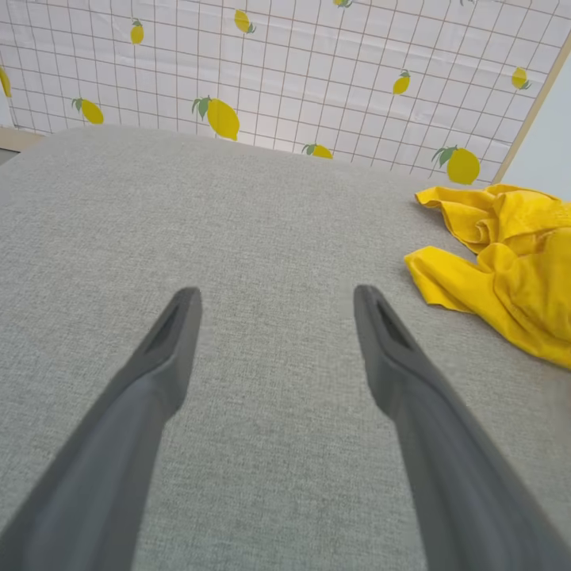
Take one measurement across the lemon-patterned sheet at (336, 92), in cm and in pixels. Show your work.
True size ≈ 122.8 cm
Endpoints: (6, 92), (543, 92)
Apparent size = 543 − 6 = 537 px
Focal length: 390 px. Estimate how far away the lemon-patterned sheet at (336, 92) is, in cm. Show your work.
Distance from the camera = focal length × true size ÷ apparent size = 390 × 122.8 ÷ 537 = 89.2 cm
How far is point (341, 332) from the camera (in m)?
0.23
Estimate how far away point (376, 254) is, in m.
0.29
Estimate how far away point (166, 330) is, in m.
0.09
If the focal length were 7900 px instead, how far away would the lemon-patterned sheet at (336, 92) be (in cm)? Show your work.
Distance from the camera = focal length × true size ÷ apparent size = 7900 × 122.8 ÷ 537 = 1806.6 cm
